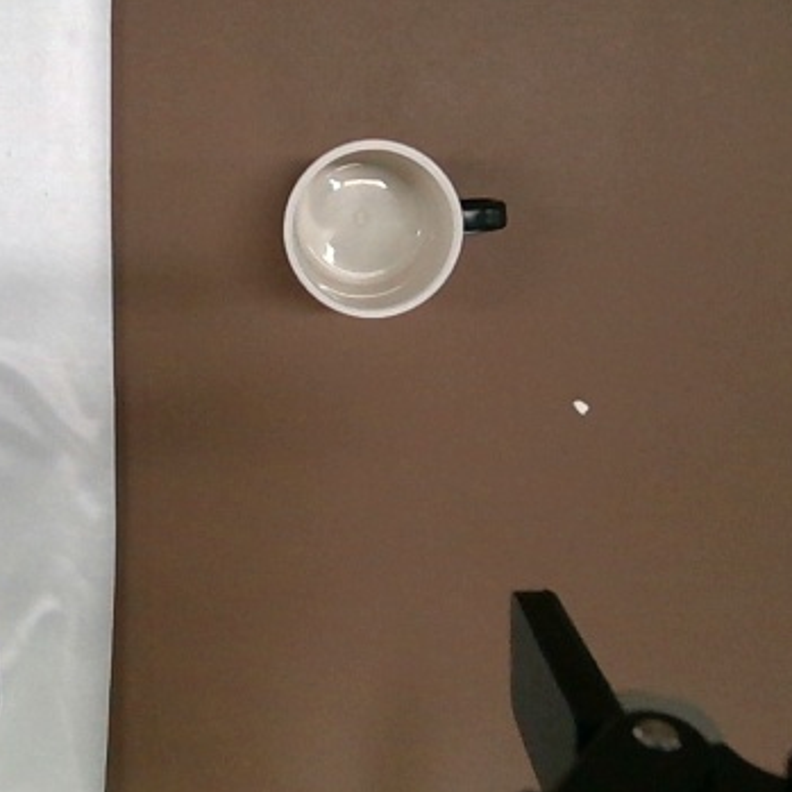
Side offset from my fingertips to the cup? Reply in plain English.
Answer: To be in line with the cup, the fingertips should slide 5.6 cm to the right.
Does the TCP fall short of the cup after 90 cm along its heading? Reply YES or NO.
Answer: NO
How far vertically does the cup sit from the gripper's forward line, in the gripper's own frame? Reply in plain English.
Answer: Looking through the wrist camera, the vertical separation between the gripper's forward line and the cup is 5.6 cm up.
